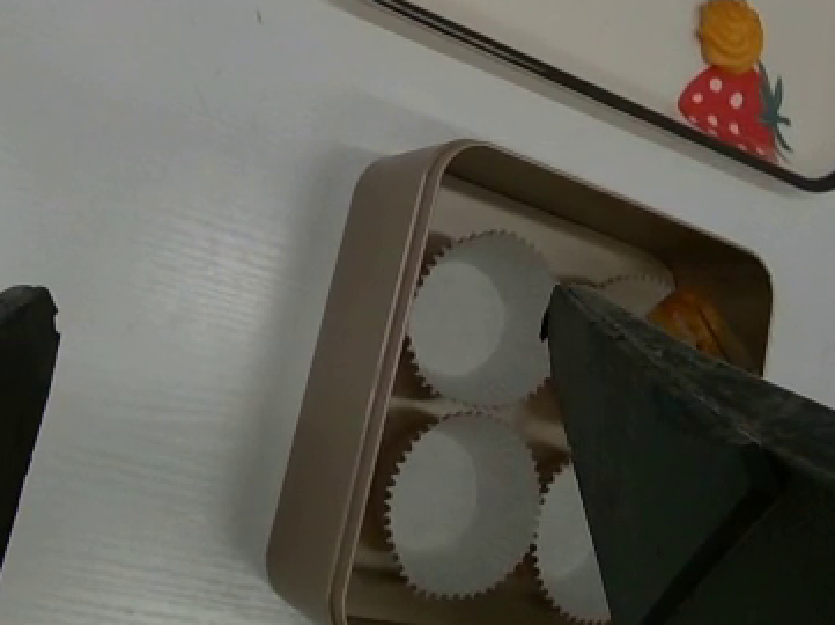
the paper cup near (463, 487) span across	60 mm
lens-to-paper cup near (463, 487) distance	372 mm
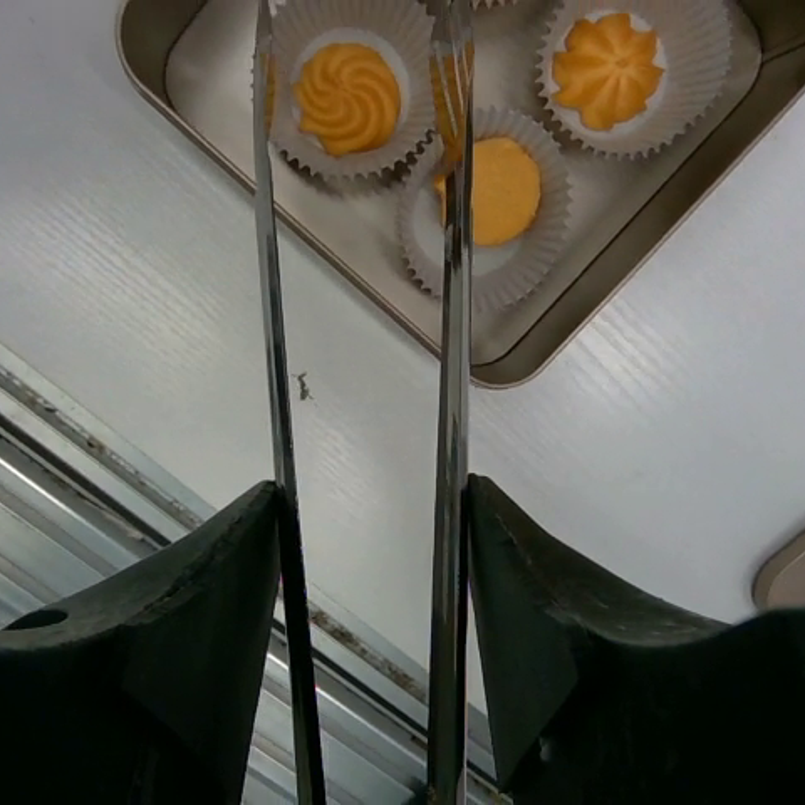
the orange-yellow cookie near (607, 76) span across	41 mm
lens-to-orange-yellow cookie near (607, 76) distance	256 mm
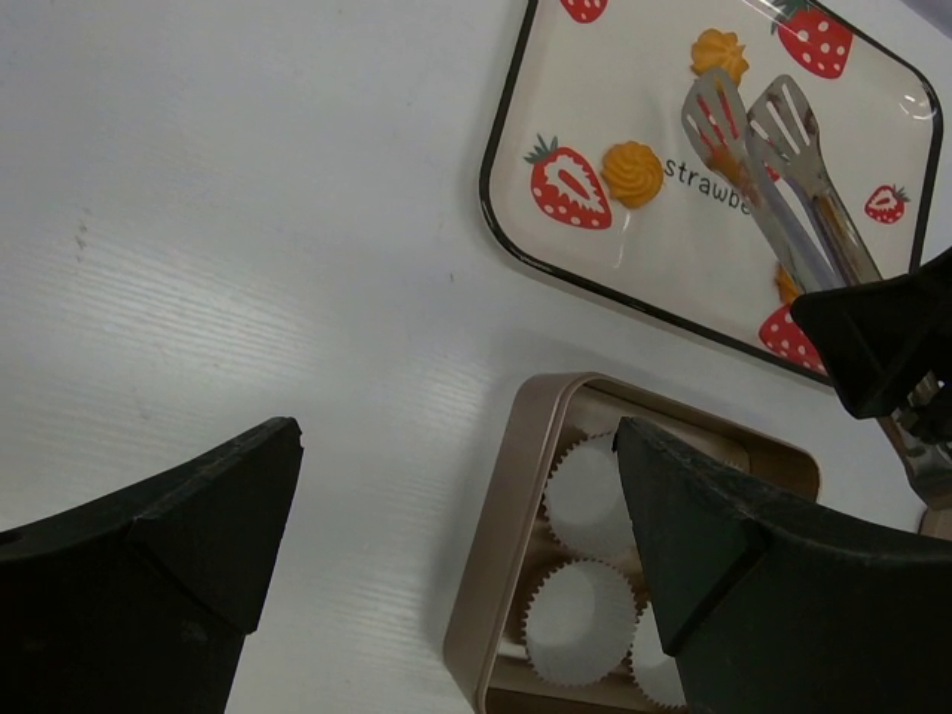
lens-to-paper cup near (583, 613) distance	343 mm
